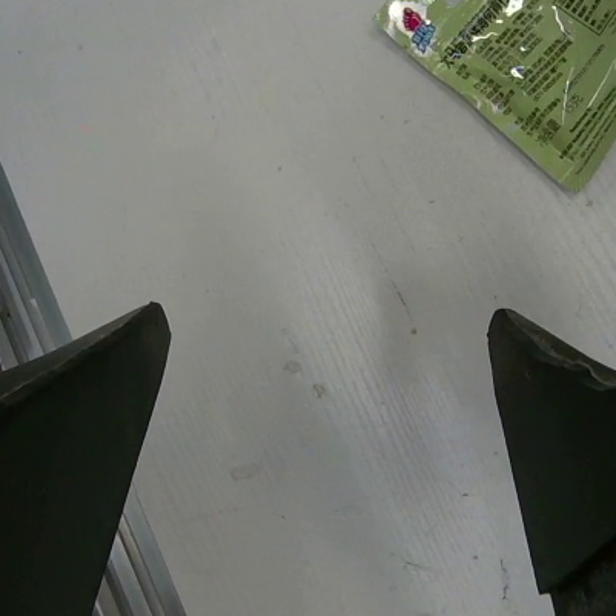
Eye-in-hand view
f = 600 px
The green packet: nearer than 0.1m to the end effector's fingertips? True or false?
False.
